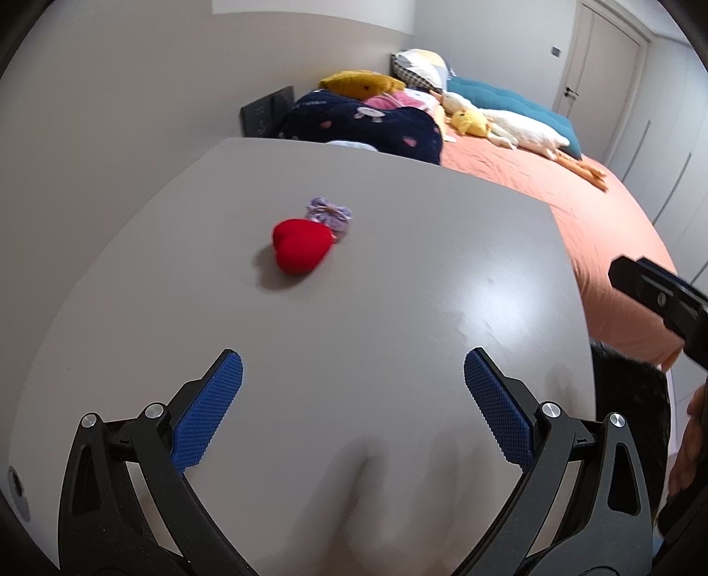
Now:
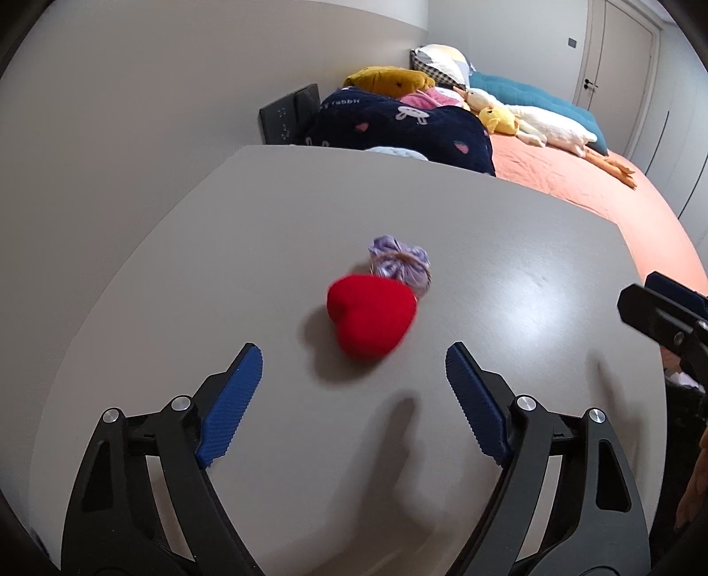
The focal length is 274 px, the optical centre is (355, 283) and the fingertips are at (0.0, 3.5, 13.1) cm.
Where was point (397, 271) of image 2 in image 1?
[324, 220]
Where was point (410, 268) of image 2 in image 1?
[334, 218]
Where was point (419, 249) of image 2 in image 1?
[344, 208]
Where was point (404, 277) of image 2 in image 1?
[329, 224]
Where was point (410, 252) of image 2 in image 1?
[336, 208]
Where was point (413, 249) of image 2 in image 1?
[339, 207]
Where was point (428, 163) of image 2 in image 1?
[377, 154]
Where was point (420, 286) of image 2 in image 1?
[340, 230]
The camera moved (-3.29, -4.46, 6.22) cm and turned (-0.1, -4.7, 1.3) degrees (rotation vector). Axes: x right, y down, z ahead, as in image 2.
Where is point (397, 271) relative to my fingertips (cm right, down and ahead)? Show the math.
Match in image 1: (324, 220)
Lens distortion: small
With the camera's turn undone = (324, 220) rotated by (0.1, 4.7, -1.3) degrees = (345, 220)
Shift in x = 345 - 397 = -52 px
Pixels from centre = 345 - 355 = -10 px
Depth = (focal length × move right - pixels from centre × move ahead) / shift = (274 × (-3.29) - (-10) × 6.22) / (-52) = (-901.46 - (-62.2)) / (-52) = -839.26 / (-52) = 16.1 cm
Right of the camera = (x - centre x) × depth / focal length = (397 - 355) × 16.1 / 274 = 2.5 cm
Down from the camera = (y - centre y) × depth / focal length = (271 - 283) × 16.1 / 274 = -0.7 cm
From the fingertips = (right, down, depth) - fingertips = (2.5, -0.7, 16.1) - (0.0, 3.5, 13.1) = (2.5, -4.2, 3.0) cm
Is that point where the fingertips would close? no
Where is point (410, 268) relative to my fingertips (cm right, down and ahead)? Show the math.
Match in image 1: (334, 218)
Lens distortion: small
With the camera's turn undone = (334, 218) rotated by (0.1, 4.7, -1.3) degrees = (355, 218)
Shift in x = 355 - 410 = -55 px
Pixels from centre = 355 - 355 = 0 px
Depth = (focal length × move right - pixels from centre × move ahead) / shift = (274 × (-3.29) - 0 × 6.22) / (-55) = (-901.46 - 0) / (-55) = -901.46 / (-55) = 16.4 cm
Right of the camera = (x - centre x) × depth / focal length = (410 - 355) × 16.4 / 274 = 3.3 cm
Down from the camera = (y - centre y) × depth / focal length = (268 - 283) × 16.4 / 274 = -0.9 cm
From the fingertips = (right, down, depth) - fingertips = (3.3, -0.9, 16.4) - (0.0, 3.5, 13.1) = (3.3, -4.4, 3.3) cm
Is that point where the fingertips would close? no
